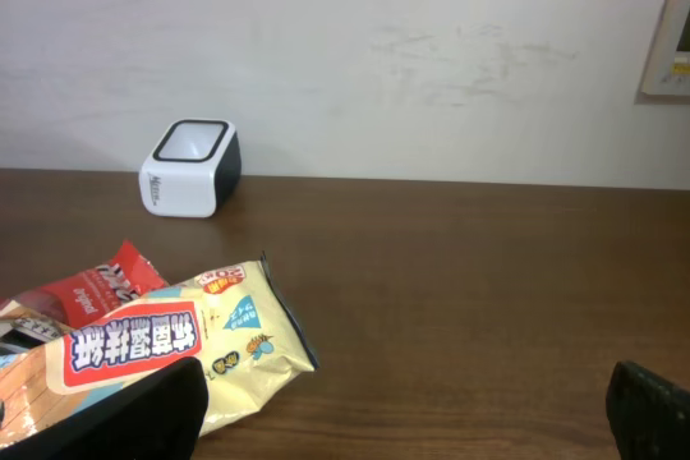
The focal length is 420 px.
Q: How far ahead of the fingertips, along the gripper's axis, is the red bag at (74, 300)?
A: ~186 mm
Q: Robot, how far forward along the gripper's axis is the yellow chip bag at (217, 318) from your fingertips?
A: ~165 mm
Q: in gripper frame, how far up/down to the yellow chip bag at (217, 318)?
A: 107 mm down
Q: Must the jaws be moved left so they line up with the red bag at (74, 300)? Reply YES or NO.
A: YES
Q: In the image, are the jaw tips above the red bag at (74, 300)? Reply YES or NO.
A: NO
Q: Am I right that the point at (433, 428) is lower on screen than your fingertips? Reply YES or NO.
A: YES
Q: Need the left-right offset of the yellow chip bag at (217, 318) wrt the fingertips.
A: 133 mm left
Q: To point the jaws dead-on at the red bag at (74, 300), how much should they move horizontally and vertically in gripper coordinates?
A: 251 mm left, 107 mm down
